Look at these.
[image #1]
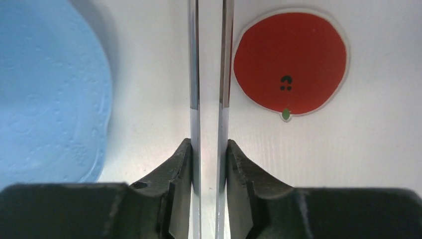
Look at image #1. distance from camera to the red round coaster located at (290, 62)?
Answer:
about 0.167 metres
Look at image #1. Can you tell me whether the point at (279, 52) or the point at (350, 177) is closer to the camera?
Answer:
the point at (279, 52)
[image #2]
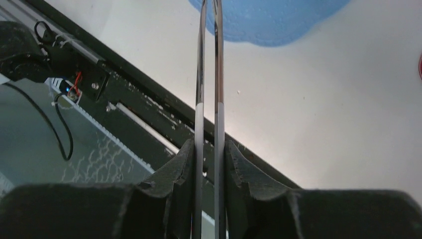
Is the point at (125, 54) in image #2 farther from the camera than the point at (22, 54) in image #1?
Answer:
yes
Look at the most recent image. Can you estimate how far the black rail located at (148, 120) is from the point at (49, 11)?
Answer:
about 0.349 metres
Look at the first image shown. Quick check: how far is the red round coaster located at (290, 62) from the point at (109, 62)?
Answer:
about 0.148 metres
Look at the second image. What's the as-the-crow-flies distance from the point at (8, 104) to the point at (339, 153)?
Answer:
about 0.779 metres
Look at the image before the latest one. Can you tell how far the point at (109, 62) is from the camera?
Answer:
about 0.178 metres
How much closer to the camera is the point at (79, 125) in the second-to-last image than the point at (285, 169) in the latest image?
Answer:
0.150 metres
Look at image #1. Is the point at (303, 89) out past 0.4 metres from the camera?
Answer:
no
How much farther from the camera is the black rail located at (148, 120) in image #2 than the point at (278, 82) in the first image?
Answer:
0.247 metres
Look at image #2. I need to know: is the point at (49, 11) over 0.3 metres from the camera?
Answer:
yes
